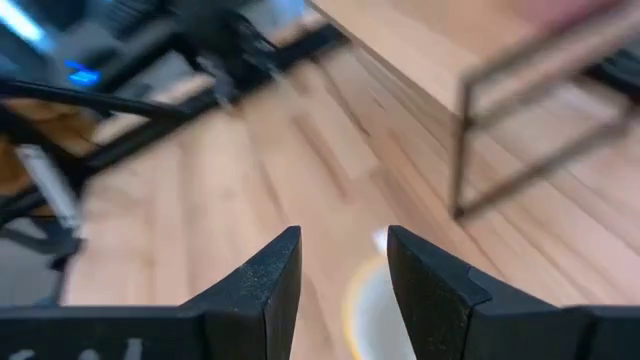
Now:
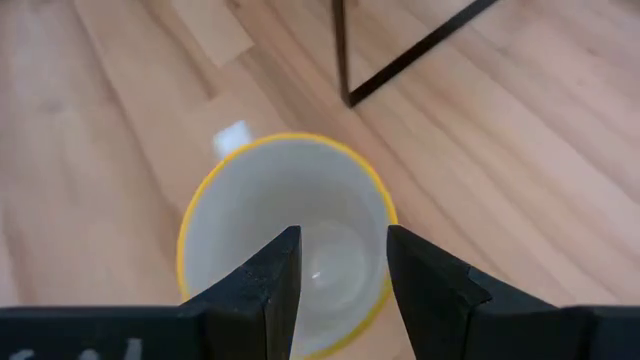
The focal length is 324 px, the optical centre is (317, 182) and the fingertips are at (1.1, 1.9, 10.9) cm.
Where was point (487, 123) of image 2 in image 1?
[576, 244]
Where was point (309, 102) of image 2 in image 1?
[424, 215]
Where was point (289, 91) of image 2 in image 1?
[408, 205]
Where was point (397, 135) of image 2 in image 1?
[497, 250]
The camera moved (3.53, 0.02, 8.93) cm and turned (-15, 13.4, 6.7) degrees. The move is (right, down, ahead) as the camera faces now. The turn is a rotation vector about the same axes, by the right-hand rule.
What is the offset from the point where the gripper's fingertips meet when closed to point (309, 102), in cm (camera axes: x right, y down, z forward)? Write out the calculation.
Match in image 1: (424, 215)
Lens distortion: small
With the camera's turn undone = (424, 215) rotated by (15, -13.4, -6.7) degrees = (343, 122)
Shift in x = 343 - 309 = 34 px
Pixels from centre = 343 - 317 = 26 px
Depth = (focal length * move right - pixels from centre * move ahead) / shift = (324 * 3.53 - 26 * 8.93) / 34 = (1143.72 - 232.18) / 34 = 911.54 / 34 = 26.8 cm
Right of the camera = (x - centre x) * depth / focal length = (309 - 317) * 26.8 / 324 = -0.7 cm
Down from the camera = (y - centre y) * depth / focal length = (102 - 182) * 26.8 / 324 = -6.6 cm
From the fingertips = (right, down, depth) - fingertips = (-0.7, -6.6, 26.8) - (1.1, 1.9, 10.9) = (-1.8, -8.5, 15.9) cm
Between the fingers? no
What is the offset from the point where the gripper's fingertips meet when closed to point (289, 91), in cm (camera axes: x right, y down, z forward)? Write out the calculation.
Match in image 1: (408, 205)
Lens distortion: small
With the camera's turn undone = (408, 205) rotated by (15, -13.4, -6.7) degrees = (328, 114)
Shift in x = 328 - 289 = 39 px
Pixels from centre = 328 - 317 = 11 px
Depth = (focal length * move right - pixels from centre * move ahead) / shift = (324 * 3.53 - 11 * 8.93) / 39 = (1143.72 - 98.23) / 39 = 1045.49 / 39 = 26.8 cm
Right of the camera = (x - centre x) * depth / focal length = (289 - 317) * 26.8 / 324 = -2.3 cm
Down from the camera = (y - centre y) * depth / focal length = (91 - 182) * 26.8 / 324 = -7.5 cm
From the fingertips = (right, down, depth) - fingertips = (-2.3, -7.5, 26.8) - (1.1, 1.9, 10.9) = (-3.4, -9.4, 15.9) cm
Between the fingers? no
